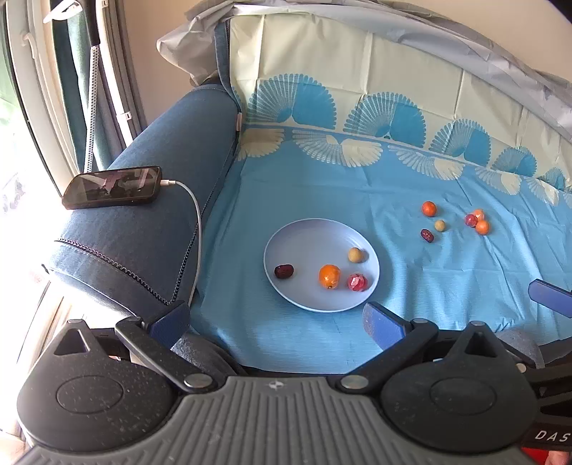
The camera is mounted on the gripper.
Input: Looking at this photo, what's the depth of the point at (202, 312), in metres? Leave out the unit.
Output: 0.37
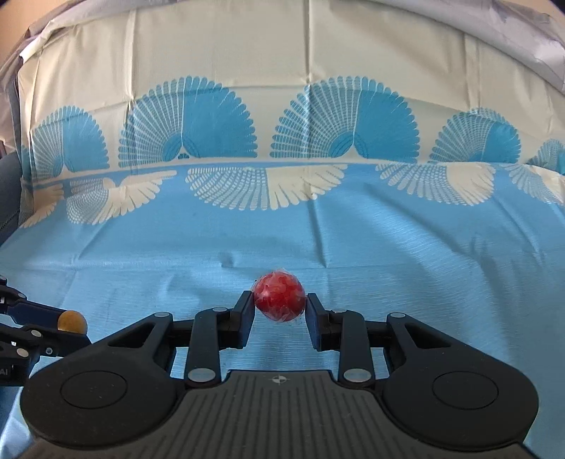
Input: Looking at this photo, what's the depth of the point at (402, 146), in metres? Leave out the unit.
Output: 0.42
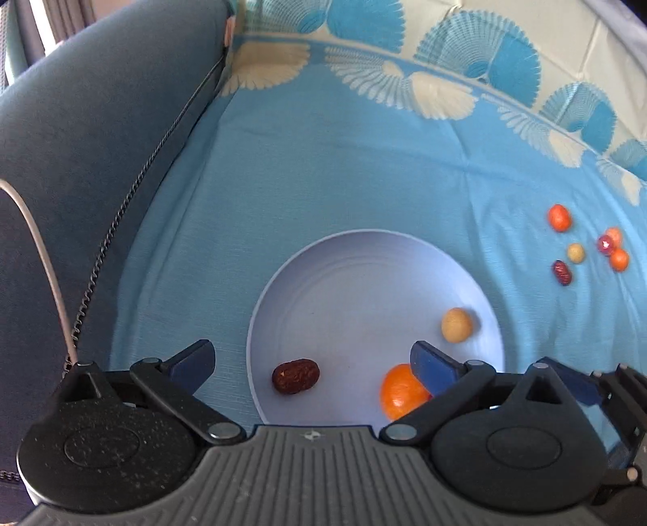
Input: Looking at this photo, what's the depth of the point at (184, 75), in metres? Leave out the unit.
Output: 0.27
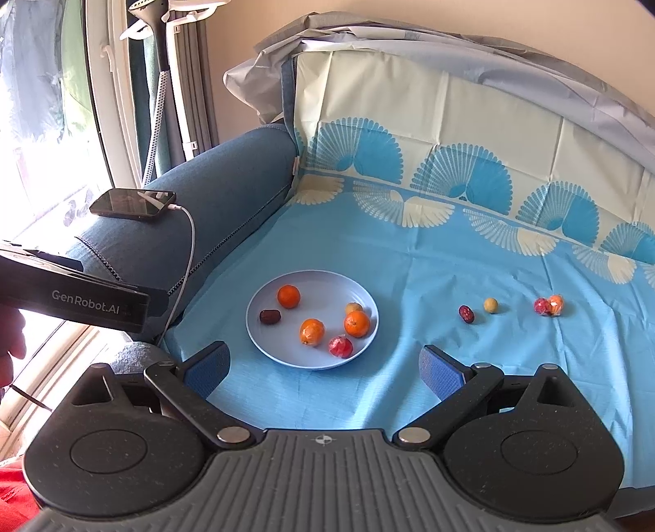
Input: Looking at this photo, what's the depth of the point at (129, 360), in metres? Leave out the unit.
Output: 0.33
